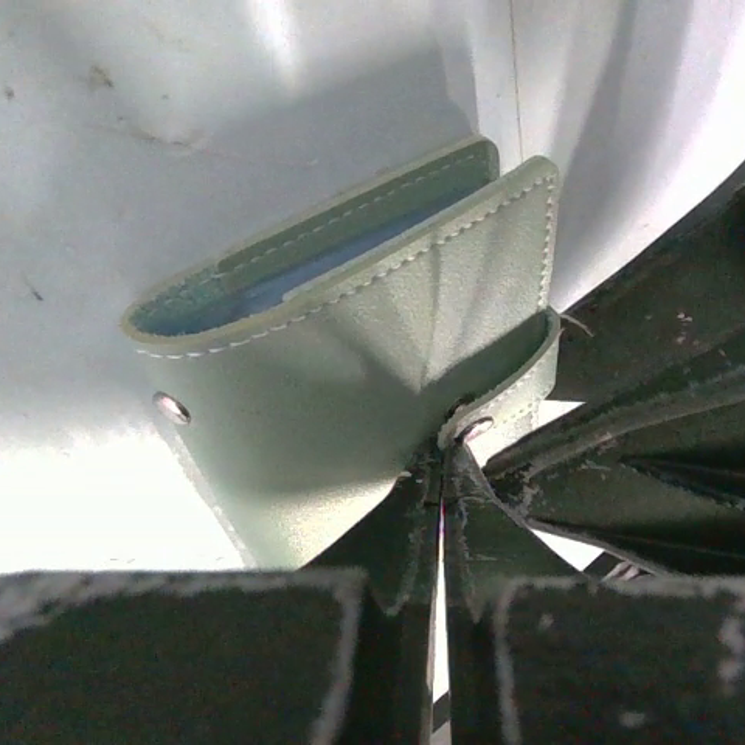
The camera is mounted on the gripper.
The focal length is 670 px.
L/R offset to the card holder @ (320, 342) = left 2 centimetres
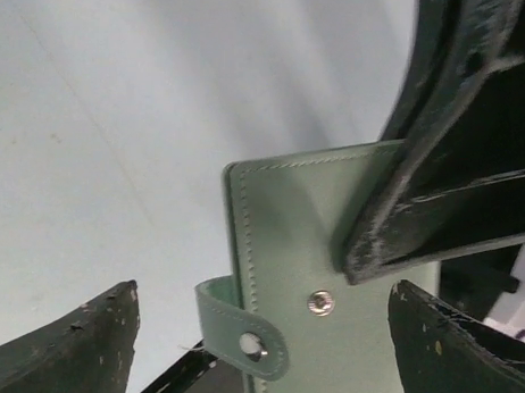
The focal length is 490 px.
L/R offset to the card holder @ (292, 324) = right 1 centimetre
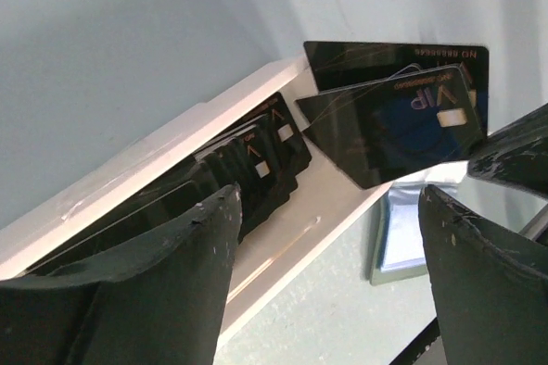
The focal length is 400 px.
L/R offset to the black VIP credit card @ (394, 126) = right 3 centimetres
